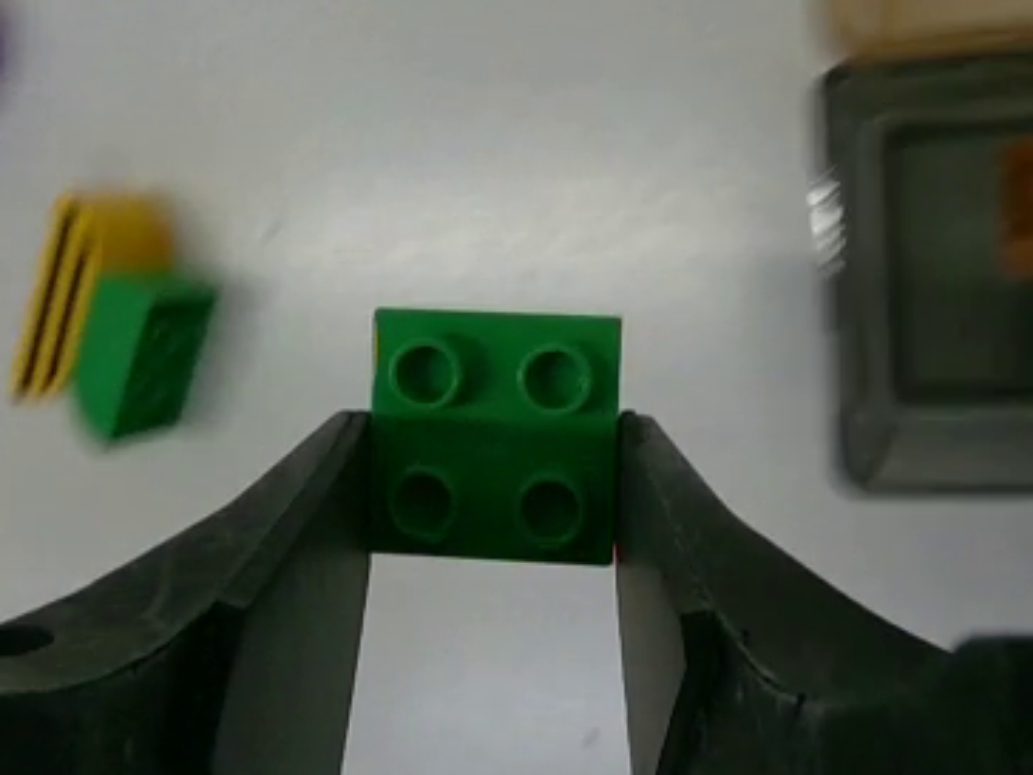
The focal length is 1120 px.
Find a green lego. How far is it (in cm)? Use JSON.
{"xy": [495, 407], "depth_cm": 14.0}
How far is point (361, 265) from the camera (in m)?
0.310
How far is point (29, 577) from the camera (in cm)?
36.1
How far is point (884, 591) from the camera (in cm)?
26.6
